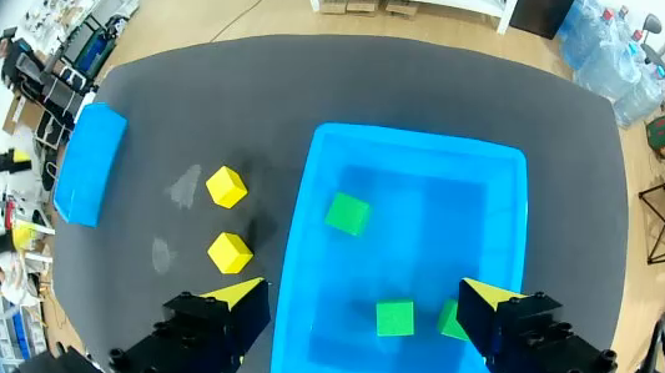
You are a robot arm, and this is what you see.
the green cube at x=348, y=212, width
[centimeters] The green cube at x=348, y=212: about 3.2cm.
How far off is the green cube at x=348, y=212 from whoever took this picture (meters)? Its depth is about 0.221m.
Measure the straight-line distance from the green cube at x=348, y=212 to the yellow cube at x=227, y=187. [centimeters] Close to 13.3cm.
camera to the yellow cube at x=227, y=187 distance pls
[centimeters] Depth: 24.3cm.
